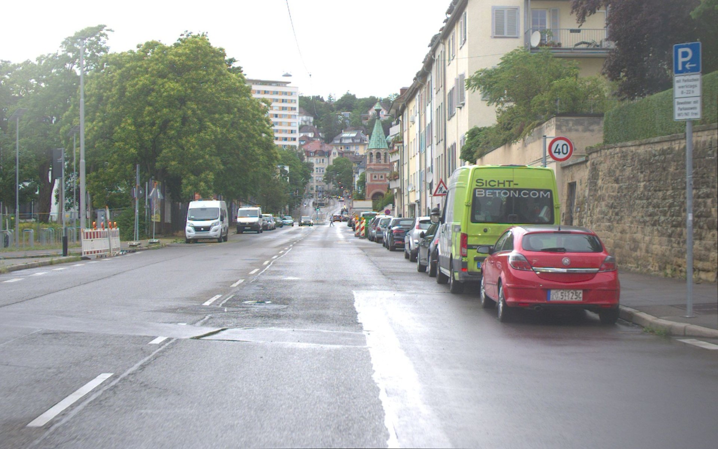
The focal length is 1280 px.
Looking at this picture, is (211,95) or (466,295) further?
(211,95)

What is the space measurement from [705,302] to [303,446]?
12.6 meters

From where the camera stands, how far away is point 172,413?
9.59 metres

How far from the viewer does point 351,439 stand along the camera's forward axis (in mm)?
8628

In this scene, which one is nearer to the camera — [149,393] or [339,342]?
[149,393]

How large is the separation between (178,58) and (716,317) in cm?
6418

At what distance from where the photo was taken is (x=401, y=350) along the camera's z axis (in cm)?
1397

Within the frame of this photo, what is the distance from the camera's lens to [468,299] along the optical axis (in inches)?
885

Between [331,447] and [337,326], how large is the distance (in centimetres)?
880

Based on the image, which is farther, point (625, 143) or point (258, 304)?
point (625, 143)

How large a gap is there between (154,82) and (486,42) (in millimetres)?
20672

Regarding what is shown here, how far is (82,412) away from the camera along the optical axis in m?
9.45

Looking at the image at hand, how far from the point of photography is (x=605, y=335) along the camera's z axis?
16.9 metres

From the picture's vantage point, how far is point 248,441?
8.43 meters

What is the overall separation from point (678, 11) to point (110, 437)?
26.1m

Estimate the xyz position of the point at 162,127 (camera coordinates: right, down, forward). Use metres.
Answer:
(-11.71, -5.53, 77.34)

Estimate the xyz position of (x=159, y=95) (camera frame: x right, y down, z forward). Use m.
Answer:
(-11.82, -7.38, 76.68)

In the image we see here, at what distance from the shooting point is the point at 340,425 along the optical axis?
30.0 feet

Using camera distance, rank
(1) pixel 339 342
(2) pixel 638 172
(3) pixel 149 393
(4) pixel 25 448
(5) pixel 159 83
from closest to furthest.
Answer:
(4) pixel 25 448 < (3) pixel 149 393 < (1) pixel 339 342 < (2) pixel 638 172 < (5) pixel 159 83

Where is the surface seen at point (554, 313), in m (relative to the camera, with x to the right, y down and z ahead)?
(2.77, 1.29, 17.87)

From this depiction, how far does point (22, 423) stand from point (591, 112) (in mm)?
34149

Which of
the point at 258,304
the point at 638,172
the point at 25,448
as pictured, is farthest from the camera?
the point at 638,172

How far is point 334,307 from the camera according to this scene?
2011 centimetres
